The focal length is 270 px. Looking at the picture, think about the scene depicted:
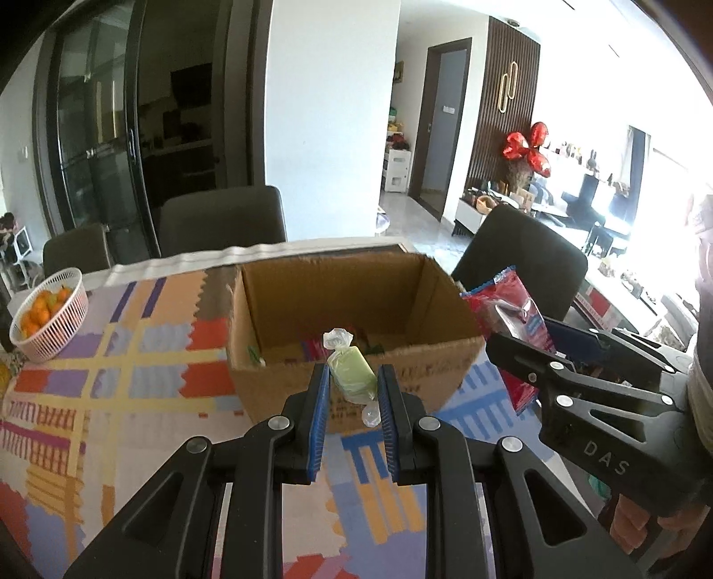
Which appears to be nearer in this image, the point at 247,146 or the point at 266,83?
the point at 266,83

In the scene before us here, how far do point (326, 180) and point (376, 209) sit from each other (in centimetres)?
32.6

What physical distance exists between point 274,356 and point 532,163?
2.642 meters

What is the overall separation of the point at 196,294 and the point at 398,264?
388mm

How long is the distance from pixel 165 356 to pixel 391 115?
4115mm

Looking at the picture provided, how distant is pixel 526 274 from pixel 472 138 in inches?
79.39

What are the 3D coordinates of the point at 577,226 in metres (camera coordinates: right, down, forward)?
(2.756, -0.946, 2.432)

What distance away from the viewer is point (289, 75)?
2.894 feet

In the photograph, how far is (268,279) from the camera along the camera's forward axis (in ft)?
0.999

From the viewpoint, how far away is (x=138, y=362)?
331 mm

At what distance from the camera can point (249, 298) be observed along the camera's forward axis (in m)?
0.313

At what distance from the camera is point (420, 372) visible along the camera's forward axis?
23.6 centimetres

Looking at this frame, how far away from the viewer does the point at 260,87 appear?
0.886 meters

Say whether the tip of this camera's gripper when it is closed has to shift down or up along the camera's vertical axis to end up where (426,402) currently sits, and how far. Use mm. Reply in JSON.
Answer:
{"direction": "down", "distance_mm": 80}

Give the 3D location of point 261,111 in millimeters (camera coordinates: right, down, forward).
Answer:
(-414, -865, 966)

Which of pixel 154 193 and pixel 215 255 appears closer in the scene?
pixel 215 255

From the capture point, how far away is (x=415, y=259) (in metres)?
0.333

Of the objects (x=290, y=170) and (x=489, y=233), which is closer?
(x=489, y=233)

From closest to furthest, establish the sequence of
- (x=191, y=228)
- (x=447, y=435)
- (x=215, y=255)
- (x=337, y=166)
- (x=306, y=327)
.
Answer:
(x=447, y=435), (x=306, y=327), (x=215, y=255), (x=191, y=228), (x=337, y=166)

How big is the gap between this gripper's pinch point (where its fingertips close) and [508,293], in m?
0.103

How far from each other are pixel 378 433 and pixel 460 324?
0.528 ft

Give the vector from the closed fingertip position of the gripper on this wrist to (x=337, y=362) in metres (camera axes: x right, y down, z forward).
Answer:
(-0.007, -0.007, -0.004)

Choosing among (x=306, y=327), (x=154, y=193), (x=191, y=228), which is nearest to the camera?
(x=306, y=327)

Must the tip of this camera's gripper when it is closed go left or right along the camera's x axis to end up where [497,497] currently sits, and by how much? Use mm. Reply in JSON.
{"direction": "right", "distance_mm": 39}

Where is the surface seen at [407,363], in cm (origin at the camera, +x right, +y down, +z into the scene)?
(4.5, 5.0, 22.0)

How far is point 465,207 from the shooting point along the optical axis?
2.203 metres

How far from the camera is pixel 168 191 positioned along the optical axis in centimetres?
253.3
